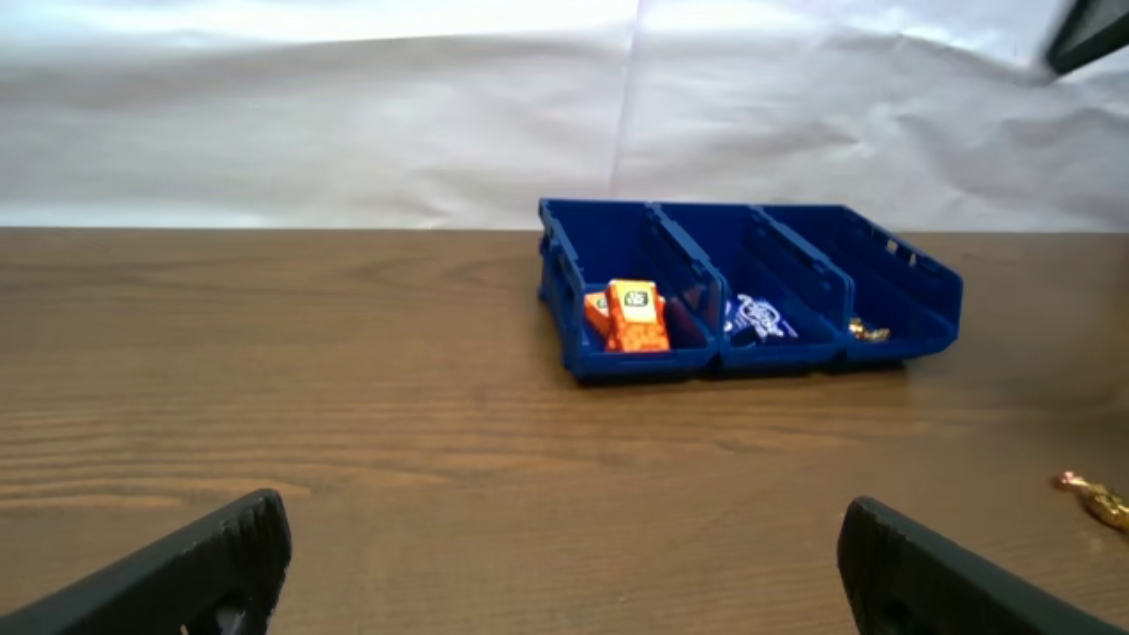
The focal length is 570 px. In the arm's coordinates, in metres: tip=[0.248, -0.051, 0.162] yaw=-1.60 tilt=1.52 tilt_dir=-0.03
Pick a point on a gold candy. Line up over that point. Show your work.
Gold candy: at (1099, 508)
Spot straight below the gripper: below the picture
Offset right in the picture: about 0.331 m
Offset up in the picture: about 0.191 m
Picture right, in the arm's axes = (cos(yaw), sin(yaw)) = (cos(-1.60), sin(-1.60)) = (-0.029, -1.000)
Picture up, in the arm's axes = (-sin(yaw), cos(yaw)) = (1.000, -0.029)
Move = offset right * picture right + offset up * picture up = 0.331 * (-0.029, -1.000) + 0.191 * (1.000, -0.029) = (0.181, -0.337) m
Target = tip + move = (0.248, -0.051) + (0.181, -0.337) = (0.429, -0.388) m
Length of the move = sqrt(0.181^2 + (-0.337)^2) = 0.383 m
Lined up before moving (within 0.02 m)? 0.383 >= 0.02, so no
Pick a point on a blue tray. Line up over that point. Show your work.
Blue tray: at (805, 256)
Spot straight below the gripper: below the picture
Offset right in the picture: about 0.182 m
Offset up in the picture: about 0.351 m
Picture right, in the arm's axes = (cos(yaw), sin(yaw)) = (cos(-1.60), sin(-1.60)) = (-0.029, -1.000)
Picture up, in the arm's axes = (-sin(yaw), cos(yaw)) = (1.000, -0.029)
Move = offset right * picture right + offset up * picture up = 0.182 * (-0.029, -1.000) + 0.351 * (1.000, -0.029) = (0.346, -0.192) m
Target = tip + move = (0.248, -0.051) + (0.346, -0.192) = (0.594, -0.243) m
Length of the move = sqrt(0.346^2 + (-0.192)^2) = 0.396 m
Lined up before moving (within 0.02 m)? 0.396 >= 0.02, so no
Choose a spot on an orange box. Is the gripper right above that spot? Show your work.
Orange box: at (637, 306)
Spot straight below the gripper: below the picture
Offset right in the picture: about 0.053 m
Offset up in the picture: about 0.300 m
Picture right, in the arm's axes = (cos(yaw), sin(yaw)) = (cos(-1.60), sin(-1.60)) = (-0.029, -1.000)
Picture up, in the arm's axes = (-sin(yaw), cos(yaw)) = (1.000, -0.029)
Move = offset right * picture right + offset up * picture up = 0.053 * (-0.029, -1.000) + 0.300 * (1.000, -0.029) = (0.298, -0.062) m
Target = tip + move = (0.248, -0.051) + (0.298, -0.062) = (0.546, -0.113) m
Length of the move = sqrt(0.298^2 + (-0.062)^2) = 0.304 m
Lined up (within 0.02 m)? 0.304 >= 0.02, so no
